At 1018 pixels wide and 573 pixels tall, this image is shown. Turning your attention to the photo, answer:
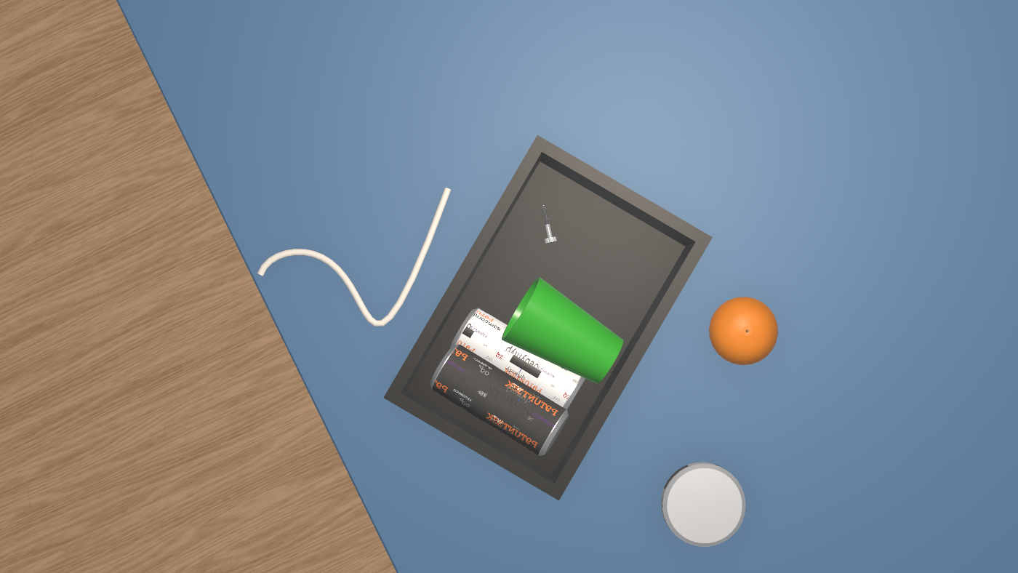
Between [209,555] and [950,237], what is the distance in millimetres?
1255

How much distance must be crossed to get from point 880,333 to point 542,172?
1.281 feet

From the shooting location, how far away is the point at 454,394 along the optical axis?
6.586ft

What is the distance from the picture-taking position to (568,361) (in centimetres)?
200.6

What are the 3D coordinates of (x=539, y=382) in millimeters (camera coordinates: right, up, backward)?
(31, -95, -2032)

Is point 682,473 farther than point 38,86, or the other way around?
point 38,86

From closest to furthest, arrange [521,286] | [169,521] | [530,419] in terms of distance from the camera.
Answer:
[530,419]
[521,286]
[169,521]

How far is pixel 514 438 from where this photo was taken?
200.8cm

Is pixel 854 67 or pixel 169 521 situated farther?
pixel 169 521

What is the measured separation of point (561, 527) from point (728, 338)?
0.872ft

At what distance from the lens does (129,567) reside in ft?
9.51

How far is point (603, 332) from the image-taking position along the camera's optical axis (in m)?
2.01

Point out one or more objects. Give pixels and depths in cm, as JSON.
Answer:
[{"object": "bolt", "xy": [547, 227], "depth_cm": 211.4}]

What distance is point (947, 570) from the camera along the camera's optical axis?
2.12 m

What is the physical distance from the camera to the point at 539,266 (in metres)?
2.12

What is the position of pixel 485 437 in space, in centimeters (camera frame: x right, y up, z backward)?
(-2.4, -15.5, -209.4)

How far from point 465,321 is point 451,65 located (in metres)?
0.28

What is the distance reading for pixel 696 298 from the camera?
6.968 feet
